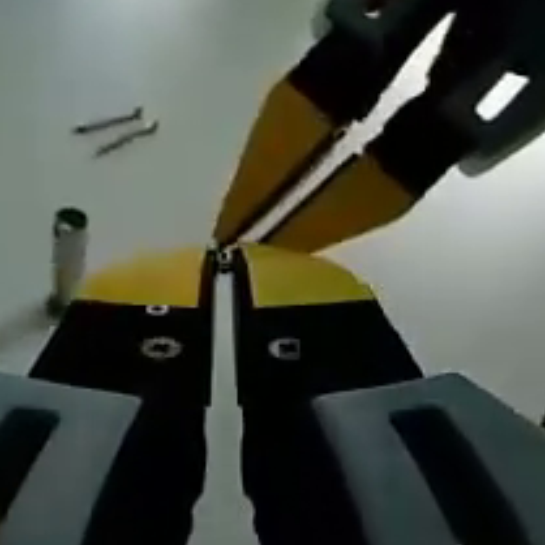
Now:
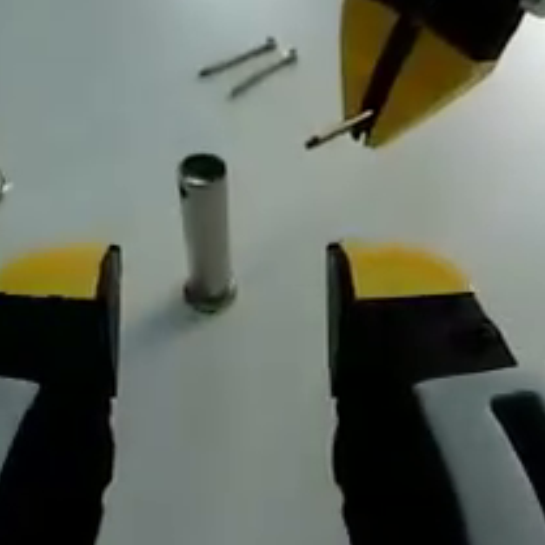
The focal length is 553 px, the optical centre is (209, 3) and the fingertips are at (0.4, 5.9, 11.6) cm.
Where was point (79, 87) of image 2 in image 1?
out of view
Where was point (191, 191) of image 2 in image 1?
[63, 235]
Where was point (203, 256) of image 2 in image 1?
[61, 285]
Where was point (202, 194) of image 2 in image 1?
[69, 238]
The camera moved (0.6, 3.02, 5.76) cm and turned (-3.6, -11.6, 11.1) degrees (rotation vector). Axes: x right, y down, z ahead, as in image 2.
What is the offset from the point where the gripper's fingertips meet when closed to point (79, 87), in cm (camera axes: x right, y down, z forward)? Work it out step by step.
Same point in image 1: out of view, so can't triangulate
Depth ≈ 28.4 cm
Right of the camera ≈ -6.8 cm
Down from the camera ≈ 4.4 cm
Offset = (right, down, depth) - fingertips = (-6.8, 4.4, 28.4) - (0.4, 5.9, 11.6) = (-7.2, -1.5, 16.8) cm
Between the fingers? no
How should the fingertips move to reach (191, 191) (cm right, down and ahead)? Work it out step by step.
Same point in image 1: (63, 235)
Lens distortion: too large to triangulate
Depth ≈ 14.4 cm
Right of the camera ≈ -0.5 cm
Down from the camera ≈ 5.1 cm
Offset = (right, down, depth) - fingertips = (-0.5, 5.1, 14.4) - (0.4, 5.9, 11.6) = (-0.9, -0.8, 2.8) cm
Between the fingers? no
